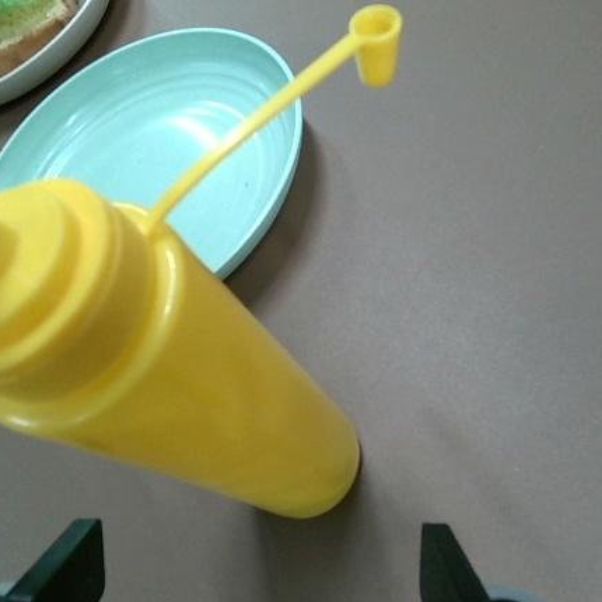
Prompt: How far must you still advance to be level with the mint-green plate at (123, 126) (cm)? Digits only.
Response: 18.6

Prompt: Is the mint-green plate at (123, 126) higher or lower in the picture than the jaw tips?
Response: higher

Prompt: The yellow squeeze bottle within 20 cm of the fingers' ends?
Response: yep

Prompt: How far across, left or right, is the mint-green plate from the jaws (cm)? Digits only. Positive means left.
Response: 9.7

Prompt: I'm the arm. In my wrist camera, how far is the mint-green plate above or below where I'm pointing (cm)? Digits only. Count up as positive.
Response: 16.8

